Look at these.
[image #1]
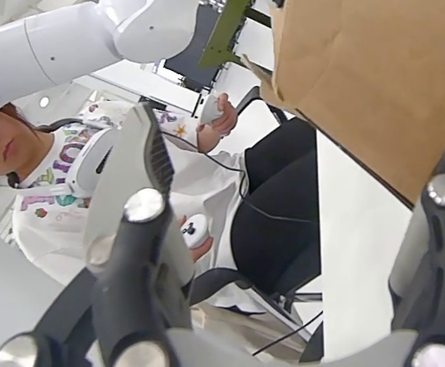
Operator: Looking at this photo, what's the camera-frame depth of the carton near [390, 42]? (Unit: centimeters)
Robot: 11.2 cm
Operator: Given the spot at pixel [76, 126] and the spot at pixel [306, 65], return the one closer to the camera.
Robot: The spot at pixel [306, 65]
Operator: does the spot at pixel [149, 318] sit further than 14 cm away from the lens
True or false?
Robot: False
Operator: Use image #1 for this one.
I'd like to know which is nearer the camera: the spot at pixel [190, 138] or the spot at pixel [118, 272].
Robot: The spot at pixel [118, 272]
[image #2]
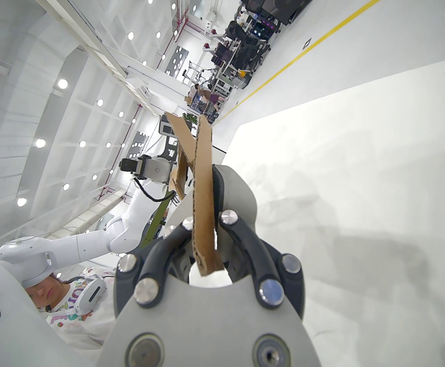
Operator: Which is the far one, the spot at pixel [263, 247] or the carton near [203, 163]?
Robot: The carton near [203, 163]
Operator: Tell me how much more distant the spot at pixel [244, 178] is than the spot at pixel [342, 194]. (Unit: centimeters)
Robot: 27.9 cm
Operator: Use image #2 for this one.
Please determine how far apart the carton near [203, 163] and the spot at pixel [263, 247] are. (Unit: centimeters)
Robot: 5.9 cm
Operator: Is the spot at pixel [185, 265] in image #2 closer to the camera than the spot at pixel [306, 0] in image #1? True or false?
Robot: True
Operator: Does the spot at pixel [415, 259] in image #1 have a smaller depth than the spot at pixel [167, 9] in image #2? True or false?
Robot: True
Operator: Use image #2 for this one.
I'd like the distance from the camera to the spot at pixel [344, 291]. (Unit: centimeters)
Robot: 14.3 cm
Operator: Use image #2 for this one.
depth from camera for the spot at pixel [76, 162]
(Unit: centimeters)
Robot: 460.4 cm
